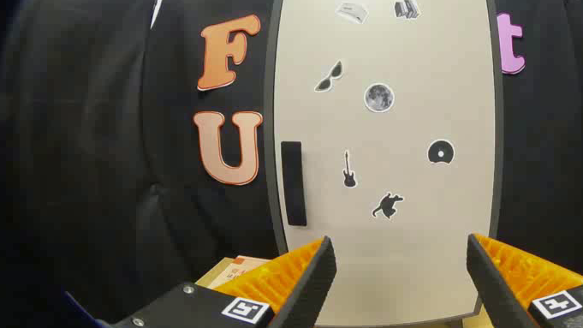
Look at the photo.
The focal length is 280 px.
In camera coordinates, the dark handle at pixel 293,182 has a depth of 434 millimetres.
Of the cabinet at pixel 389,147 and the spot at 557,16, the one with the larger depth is the spot at 557,16.
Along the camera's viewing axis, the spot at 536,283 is 70 millimetres out.
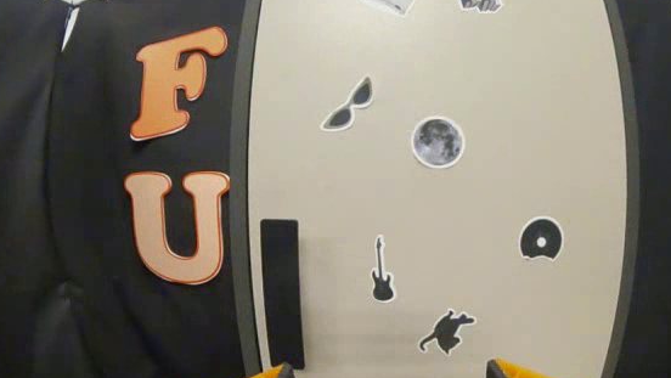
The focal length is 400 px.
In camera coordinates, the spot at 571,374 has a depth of 314 millimetres.
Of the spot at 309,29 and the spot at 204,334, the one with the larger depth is the spot at 204,334.
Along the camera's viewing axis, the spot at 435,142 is 334 millimetres out.
